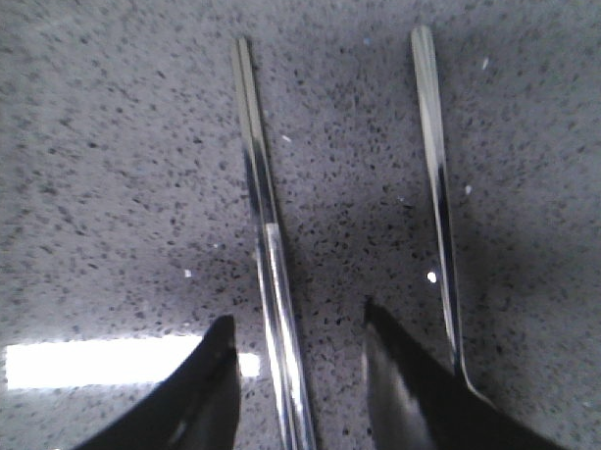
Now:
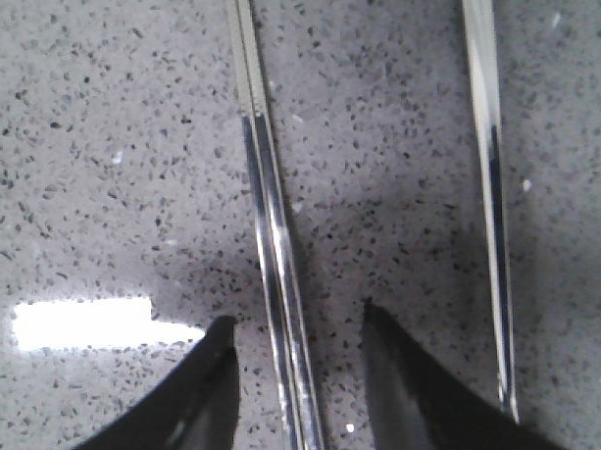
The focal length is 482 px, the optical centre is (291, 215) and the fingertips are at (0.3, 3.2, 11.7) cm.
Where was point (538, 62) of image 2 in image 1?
[473, 95]
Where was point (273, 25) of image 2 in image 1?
[266, 68]
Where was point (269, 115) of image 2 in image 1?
[263, 136]
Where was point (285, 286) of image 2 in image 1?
[276, 274]
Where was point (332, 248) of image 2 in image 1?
[314, 241]
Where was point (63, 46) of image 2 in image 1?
[101, 84]
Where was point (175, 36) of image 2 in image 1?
[190, 77]
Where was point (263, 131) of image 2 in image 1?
[258, 150]
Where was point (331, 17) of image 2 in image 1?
[312, 62]
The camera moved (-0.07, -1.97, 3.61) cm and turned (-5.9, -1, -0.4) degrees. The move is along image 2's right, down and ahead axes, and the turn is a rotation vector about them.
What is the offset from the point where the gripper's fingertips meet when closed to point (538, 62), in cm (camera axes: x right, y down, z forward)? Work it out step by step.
Match in image 1: (473, 95)
Lens distortion: small
With the camera's turn undone = (473, 95) rotated by (5.9, 1, 0.4) degrees = (490, 41)
Shift in x = 490 - 538 = -48 px
Pixels from centre = 490 - 291 = 199 px
Depth = (focal length * move right - pixels from centre * move ahead) / shift = (482 * (-0.07) - 199 * 3.61) / (-48) = (-33.74 - 718.39) / (-48) = -752.13 / (-48) = 15.7 cm
Right of the camera = (x - centre x) * depth / focal length = (538 - 291) * 15.7 / 482 = 8.0 cm
Down from the camera = (y - centre y) * depth / focal length = (62 - 215) * 15.7 / 482 = -5.0 cm
Offset = (right, down, depth) - fingertips = (8.0, -5.0, 15.7) - (0.3, 3.2, 11.7) = (7.7, -8.2, 4.0) cm
Between the fingers? no
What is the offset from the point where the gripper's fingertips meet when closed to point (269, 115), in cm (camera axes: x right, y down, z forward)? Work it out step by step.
Match in image 1: (263, 136)
Lens distortion: small
With the camera's turn undone = (263, 136) rotated by (5.9, 1, 0.4) degrees = (272, 84)
Shift in y = 84 - 115 = -31 px
Pixels from centre = 84 - 215 = -131 px
Depth = (focal length * move down - pixels from centre * move ahead) / shift = (482 * (-1.97) - (-131) * 3.61) / (-31) = (-949.54 - (-472.91)) / (-31) = -476.63 / (-31) = 15.4 cm
Right of the camera = (x - centre x) * depth / focal length = (269 - 291) * 15.4 / 482 = -0.7 cm
Down from the camera = (y - centre y) * depth / focal length = (115 - 215) * 15.4 / 482 = -3.2 cm
Offset = (right, down, depth) - fingertips = (-0.7, -3.2, 15.4) - (0.3, 3.2, 11.7) = (-1.0, -6.4, 3.7) cm
Between the fingers? no
